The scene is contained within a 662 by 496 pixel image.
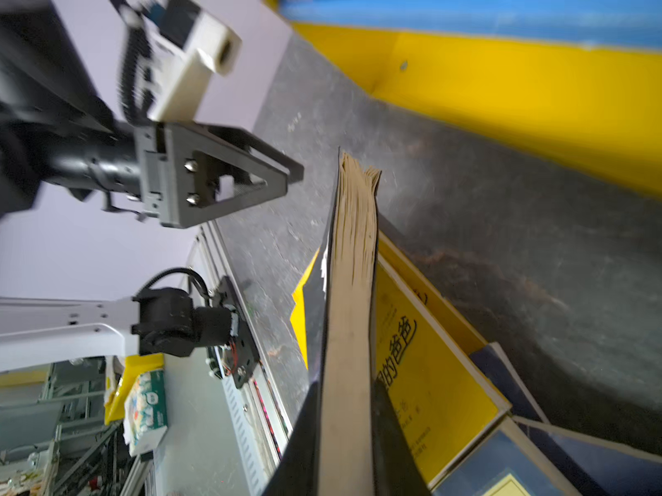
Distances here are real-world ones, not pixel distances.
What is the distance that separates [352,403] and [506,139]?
0.235 meters

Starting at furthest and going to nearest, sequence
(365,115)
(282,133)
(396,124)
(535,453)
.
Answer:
(282,133), (365,115), (396,124), (535,453)

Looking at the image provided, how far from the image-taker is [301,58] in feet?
1.626

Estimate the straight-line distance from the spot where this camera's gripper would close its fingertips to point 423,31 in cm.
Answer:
16.0

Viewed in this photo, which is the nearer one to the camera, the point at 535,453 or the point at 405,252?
the point at 535,453

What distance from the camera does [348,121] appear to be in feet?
1.224

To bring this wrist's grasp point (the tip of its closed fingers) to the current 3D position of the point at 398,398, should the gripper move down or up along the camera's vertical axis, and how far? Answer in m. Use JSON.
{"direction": "down", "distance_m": 0.056}

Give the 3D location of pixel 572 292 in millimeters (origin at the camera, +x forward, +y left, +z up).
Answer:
(179, -162, -27)

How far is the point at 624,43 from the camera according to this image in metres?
0.078

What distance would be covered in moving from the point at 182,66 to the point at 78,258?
63.7 cm

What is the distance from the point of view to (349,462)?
0.063 metres

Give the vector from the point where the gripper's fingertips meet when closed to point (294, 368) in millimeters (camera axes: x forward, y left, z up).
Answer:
(285, 51, -103)

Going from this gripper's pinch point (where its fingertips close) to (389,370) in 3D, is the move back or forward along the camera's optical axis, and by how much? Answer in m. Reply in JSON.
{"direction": "forward", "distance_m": 0.124}

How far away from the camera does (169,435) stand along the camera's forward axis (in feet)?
2.166

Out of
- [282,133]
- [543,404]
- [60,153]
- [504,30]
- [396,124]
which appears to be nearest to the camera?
[504,30]

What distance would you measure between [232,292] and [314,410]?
50.3cm

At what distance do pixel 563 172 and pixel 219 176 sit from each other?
25.7cm

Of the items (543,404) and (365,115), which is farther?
(365,115)

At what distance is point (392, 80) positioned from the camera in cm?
31.0

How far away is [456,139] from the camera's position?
0.255 m

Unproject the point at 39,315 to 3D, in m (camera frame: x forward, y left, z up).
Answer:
(0.358, 0.353, -0.076)

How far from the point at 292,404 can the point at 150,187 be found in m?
0.297

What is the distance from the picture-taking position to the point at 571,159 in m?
0.186

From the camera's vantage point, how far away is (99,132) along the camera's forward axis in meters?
0.224

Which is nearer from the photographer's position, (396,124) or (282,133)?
(396,124)

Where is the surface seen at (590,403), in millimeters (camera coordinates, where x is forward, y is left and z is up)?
(167, -160, -90)

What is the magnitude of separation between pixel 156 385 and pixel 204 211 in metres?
0.698
